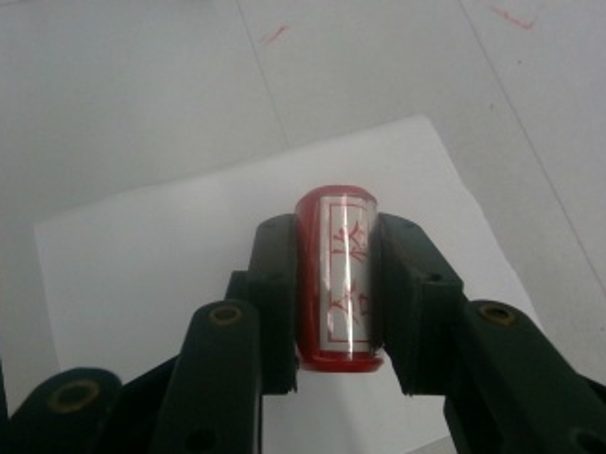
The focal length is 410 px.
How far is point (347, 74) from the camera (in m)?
0.16
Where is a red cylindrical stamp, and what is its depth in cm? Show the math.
Pixel: (336, 210)
Edges: (337, 186), (340, 371)
Apparent span = sqrt((340 - 337)^2 + (371 - 186)^2) = 185 px
True span ≈ 4.1 cm
Distance = focal length * true span / apparent span = 410 * 4.1 / 185 = 9.1 cm
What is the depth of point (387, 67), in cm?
16.4
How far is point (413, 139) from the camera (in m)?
0.15
